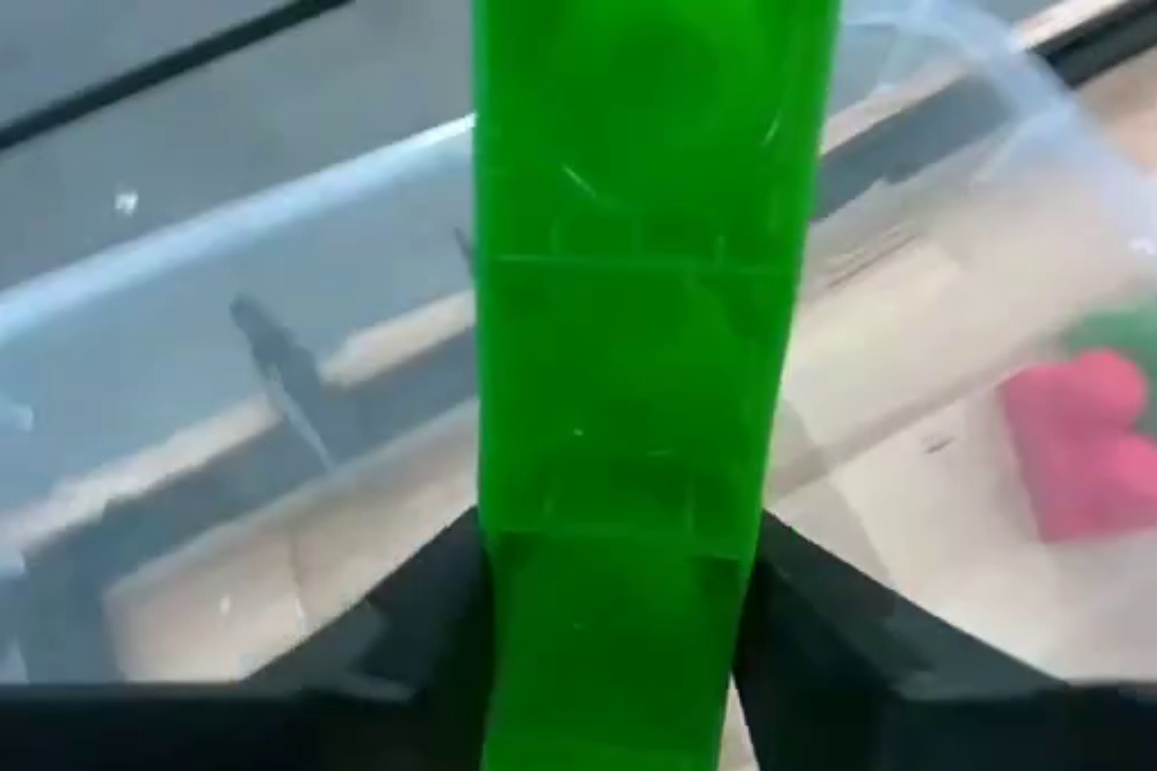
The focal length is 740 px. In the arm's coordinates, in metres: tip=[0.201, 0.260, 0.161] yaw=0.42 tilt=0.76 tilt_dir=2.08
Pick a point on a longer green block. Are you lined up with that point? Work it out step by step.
Longer green block: at (652, 98)
Going straight down, the gripper lands at: (610, 542)
Offset right in the image ≈ 0.006 m
Offset up in the image ≈ 0.030 m
Image right, in the arm's axes = (cos(yaw), sin(yaw)) = (cos(0.42), sin(0.42)) = (0.913, 0.408)
Image up, in the arm's axes = (-sin(yaw), cos(yaw)) = (-0.408, 0.913)
Move = offset right · image right + offset up · image up = 0.006 · (0.913, 0.408) + 0.030 · (-0.408, 0.913) = (-0.007, 0.030) m
Target = tip + move = (0.201, 0.260) + (-0.007, 0.030) = (0.194, 0.290) m
Length of the move = √((-0.007)² + 0.030²) = 0.031 m
Lined up (within 0.02 m)? 0.031 ≥ 0.02, so no
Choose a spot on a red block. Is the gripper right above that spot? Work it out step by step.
Red block: at (1099, 475)
Going straight down, the gripper lands at: (610, 542)
Offset right in the image ≈ 0.167 m
Offset up in the image ≈ 0.053 m
Image right, in the arm's axes = (cos(yaw), sin(yaw)) = (cos(0.42), sin(0.42)) = (0.913, 0.408)
Image up, in the arm's axes = (-sin(yaw), cos(yaw)) = (-0.408, 0.913)
Move = offset right · image right + offset up · image up = 0.167 · (0.913, 0.408) + 0.053 · (-0.408, 0.913) = (0.131, 0.117) m
Target = tip + move = (0.201, 0.260) + (0.131, 0.117) = (0.332, 0.377) m
Length of the move = √(0.131² + 0.117²) = 0.176 m
Lined up (within 0.02 m)? 0.176 ≥ 0.02, so no
